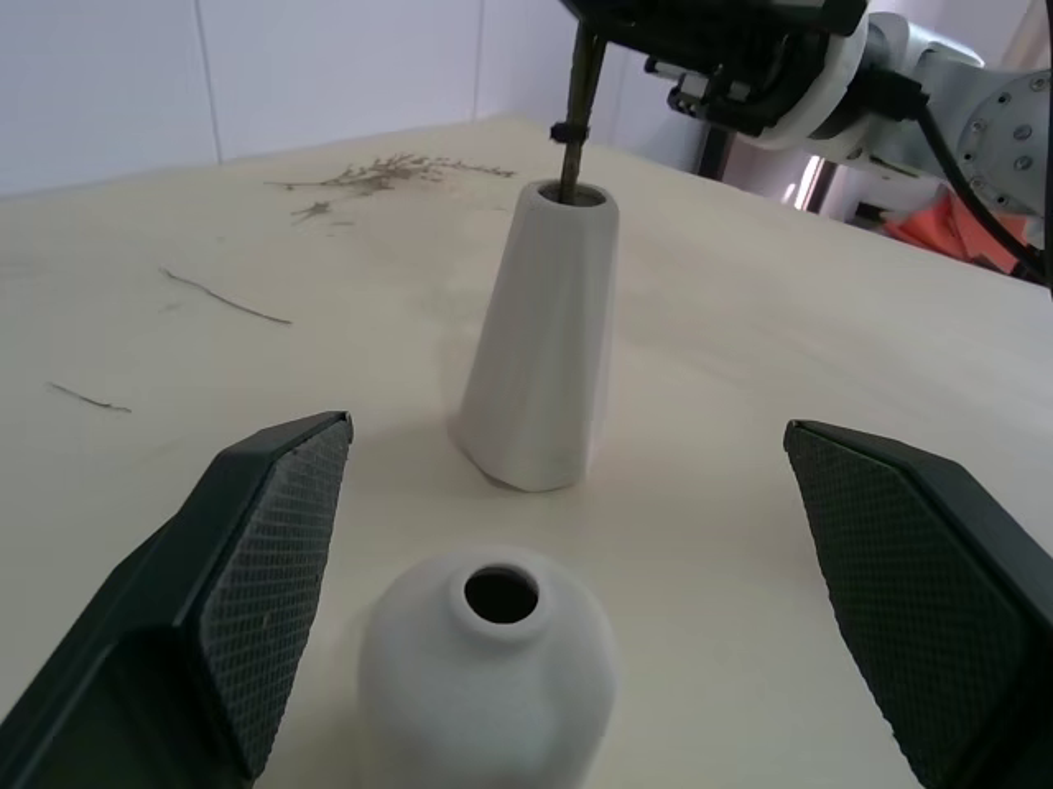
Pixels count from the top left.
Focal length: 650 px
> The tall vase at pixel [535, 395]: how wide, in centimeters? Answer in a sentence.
The tall vase at pixel [535, 395] is approximately 5.5 centimeters in width.
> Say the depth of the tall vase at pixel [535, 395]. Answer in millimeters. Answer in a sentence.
The estimated depth of the tall vase at pixel [535, 395] from the camera is 287 millimeters.
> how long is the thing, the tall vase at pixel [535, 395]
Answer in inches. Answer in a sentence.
The physical length of the tall vase at pixel [535, 395] comes to roughly 5.5 inches.
